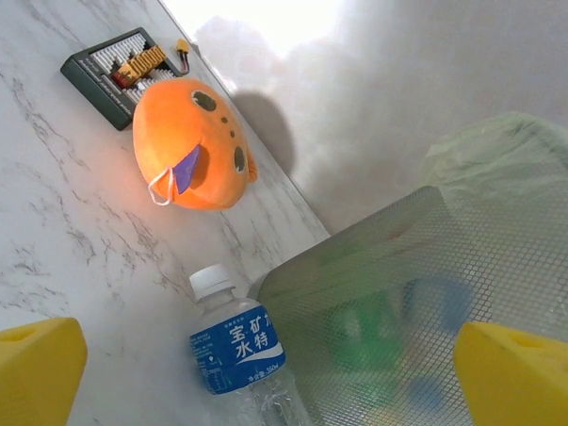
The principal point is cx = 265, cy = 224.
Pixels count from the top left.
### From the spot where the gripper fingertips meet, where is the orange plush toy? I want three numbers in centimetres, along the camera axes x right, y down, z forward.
(-5.5, -8.5, 18.1)

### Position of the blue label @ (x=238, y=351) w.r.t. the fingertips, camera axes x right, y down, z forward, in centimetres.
(-1.9, 5.8, 16.0)

